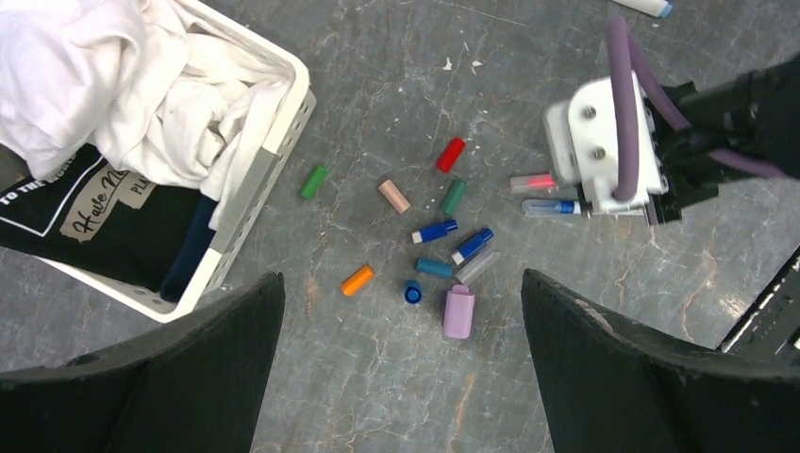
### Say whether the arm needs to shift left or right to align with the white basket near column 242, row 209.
I'd say left.

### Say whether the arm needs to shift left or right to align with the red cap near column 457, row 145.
I'd say right.

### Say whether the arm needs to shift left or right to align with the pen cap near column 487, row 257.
I'd say right.

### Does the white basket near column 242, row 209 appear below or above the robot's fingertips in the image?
In the image, the white basket near column 242, row 209 is above the robot's fingertips.

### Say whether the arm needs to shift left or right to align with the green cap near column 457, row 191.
I'd say right.

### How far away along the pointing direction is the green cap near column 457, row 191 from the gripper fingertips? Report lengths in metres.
I'd say 0.167 metres.

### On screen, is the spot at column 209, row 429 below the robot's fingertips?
Yes.

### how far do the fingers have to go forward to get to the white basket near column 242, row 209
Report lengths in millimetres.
The white basket near column 242, row 209: 109 millimetres.

